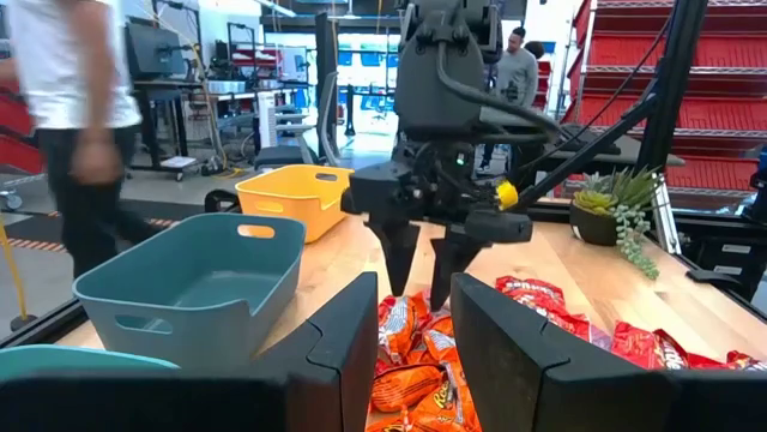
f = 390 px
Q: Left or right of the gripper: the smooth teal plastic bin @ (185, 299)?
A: left
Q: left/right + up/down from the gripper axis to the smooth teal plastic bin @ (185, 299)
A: left 9.2 inches and down 6.8 inches
